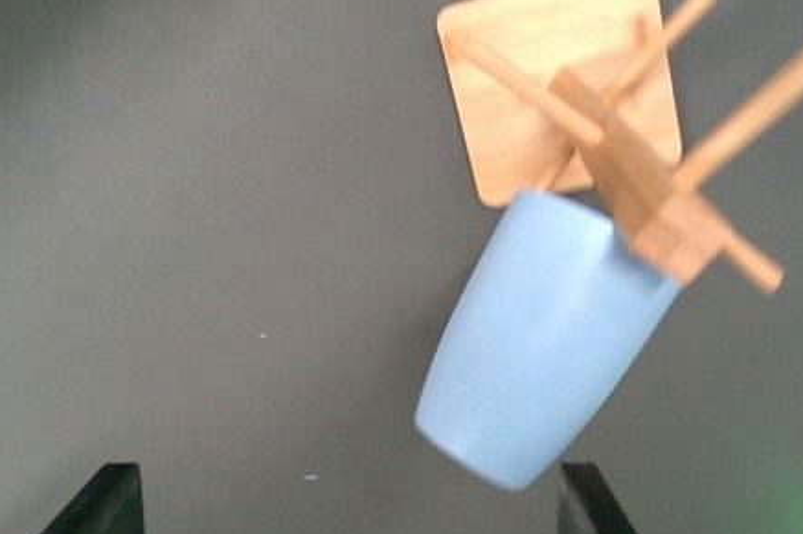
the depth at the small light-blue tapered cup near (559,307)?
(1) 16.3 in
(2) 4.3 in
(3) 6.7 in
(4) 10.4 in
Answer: 4
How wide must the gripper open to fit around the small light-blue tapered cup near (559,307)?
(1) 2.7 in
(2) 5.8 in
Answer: 1
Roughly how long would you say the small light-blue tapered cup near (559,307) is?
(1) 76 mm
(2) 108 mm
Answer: 2
